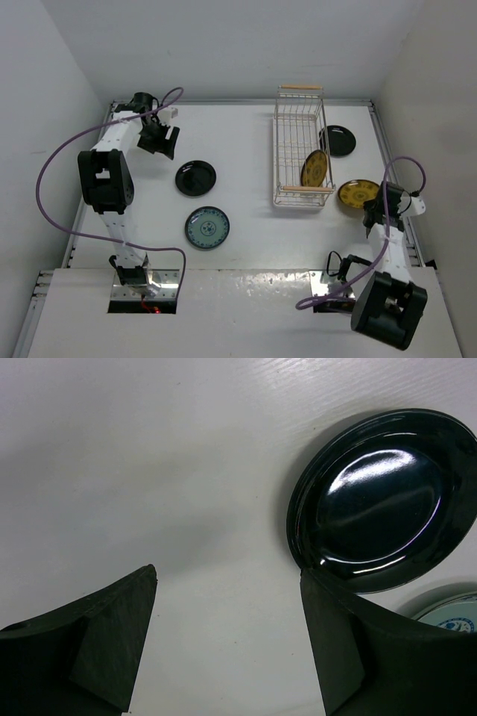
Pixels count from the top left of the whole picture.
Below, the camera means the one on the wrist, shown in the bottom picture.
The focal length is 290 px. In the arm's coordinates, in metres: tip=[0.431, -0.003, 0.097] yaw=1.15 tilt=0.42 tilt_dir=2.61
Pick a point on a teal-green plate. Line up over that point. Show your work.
Teal-green plate: at (451, 615)
Spot straight below the gripper: (226, 512)
Error right in the image: about 0.229 m
Error up in the image: about -0.123 m
Image right, in the arm's axes = (cos(yaw), sin(yaw)) = (cos(1.15), sin(1.15)) = (0.408, 0.913)
Image up, in the arm's axes = (-sin(yaw), cos(yaw)) = (-0.913, 0.408)
Move = error right * image right + error up * image up = 0.229 * (0.408, 0.913) + (-0.123) * (-0.913, 0.408) = (0.206, 0.159) m
Goal = tip + move = (0.431, -0.003) + (0.206, 0.159) = (0.637, 0.156) m
Length of the move = sqrt(0.206^2 + 0.159^2) = 0.260 m
Lined up to begin with (within 0.02 m)? 0.260 >= 0.02, so no
